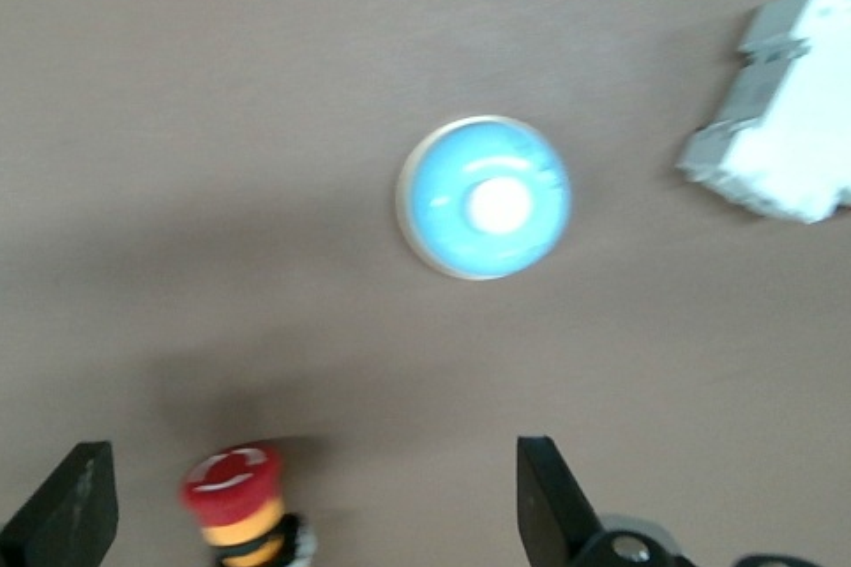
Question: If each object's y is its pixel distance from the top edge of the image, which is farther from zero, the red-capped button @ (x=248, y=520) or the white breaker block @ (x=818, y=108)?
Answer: The red-capped button

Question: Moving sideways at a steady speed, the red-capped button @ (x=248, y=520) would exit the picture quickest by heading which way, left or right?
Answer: Left

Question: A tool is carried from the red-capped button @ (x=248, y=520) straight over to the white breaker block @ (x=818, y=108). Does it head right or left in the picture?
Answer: Right

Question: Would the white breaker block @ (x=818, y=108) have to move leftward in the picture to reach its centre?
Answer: Yes

